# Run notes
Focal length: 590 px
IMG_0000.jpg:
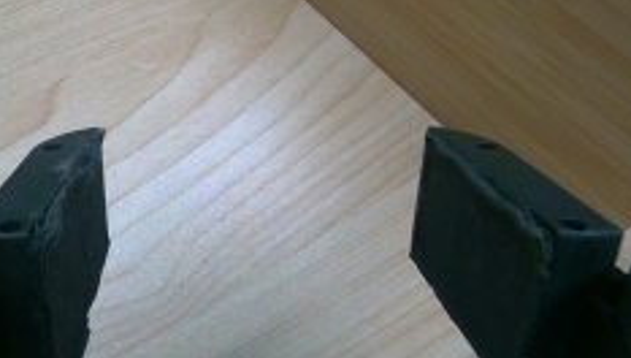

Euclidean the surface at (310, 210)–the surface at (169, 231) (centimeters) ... 3.8
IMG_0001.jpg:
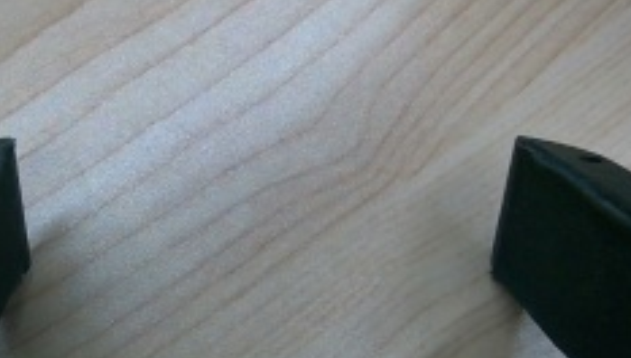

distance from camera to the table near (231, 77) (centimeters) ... 11.4
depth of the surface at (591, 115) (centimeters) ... 12.3
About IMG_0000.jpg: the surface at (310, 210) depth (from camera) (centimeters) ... 16.0
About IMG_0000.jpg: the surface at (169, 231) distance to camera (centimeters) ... 14.9
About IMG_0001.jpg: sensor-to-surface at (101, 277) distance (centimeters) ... 9.4
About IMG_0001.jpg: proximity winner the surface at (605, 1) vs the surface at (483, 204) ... surface at (483, 204)
